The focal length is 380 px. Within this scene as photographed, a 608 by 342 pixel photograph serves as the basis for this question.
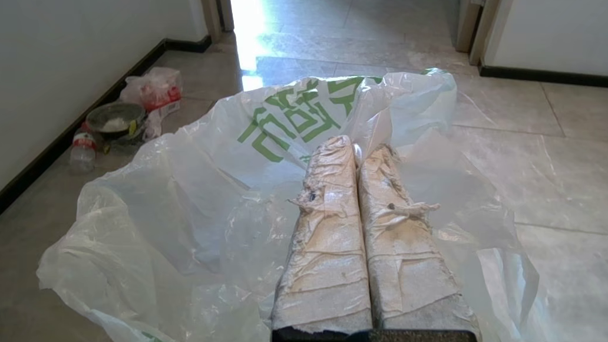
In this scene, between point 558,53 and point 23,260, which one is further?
point 558,53

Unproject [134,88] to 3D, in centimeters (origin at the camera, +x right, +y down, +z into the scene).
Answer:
(-57.6, -27.9, 131.4)

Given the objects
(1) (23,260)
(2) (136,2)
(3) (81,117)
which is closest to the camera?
(1) (23,260)

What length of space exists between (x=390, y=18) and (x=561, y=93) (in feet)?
3.035

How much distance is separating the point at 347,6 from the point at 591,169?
1.497 metres

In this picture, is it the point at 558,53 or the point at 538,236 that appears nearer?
the point at 538,236

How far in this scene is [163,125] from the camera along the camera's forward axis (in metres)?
1.308

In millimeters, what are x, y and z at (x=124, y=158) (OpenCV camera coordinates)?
(-544, -37, 1176)

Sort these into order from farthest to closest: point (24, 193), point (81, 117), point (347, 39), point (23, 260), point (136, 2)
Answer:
point (347, 39) → point (136, 2) → point (81, 117) → point (24, 193) → point (23, 260)

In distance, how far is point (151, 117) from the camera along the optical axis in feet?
4.129

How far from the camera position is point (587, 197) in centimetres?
103.0

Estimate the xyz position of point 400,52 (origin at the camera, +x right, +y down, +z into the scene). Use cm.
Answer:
(43.2, -52.8, 168.5)

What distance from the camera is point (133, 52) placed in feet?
4.980

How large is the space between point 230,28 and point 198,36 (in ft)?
0.670

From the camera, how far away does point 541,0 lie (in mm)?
1300

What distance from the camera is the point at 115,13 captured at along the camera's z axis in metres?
1.387

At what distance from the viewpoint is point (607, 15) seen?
4.219ft

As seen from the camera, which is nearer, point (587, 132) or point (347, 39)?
point (587, 132)

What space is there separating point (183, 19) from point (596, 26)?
160.3cm

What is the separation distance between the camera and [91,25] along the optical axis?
50.50 inches

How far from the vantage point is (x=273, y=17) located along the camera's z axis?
199.4 cm

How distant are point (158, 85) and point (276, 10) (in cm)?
101.9

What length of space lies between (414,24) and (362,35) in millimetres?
307
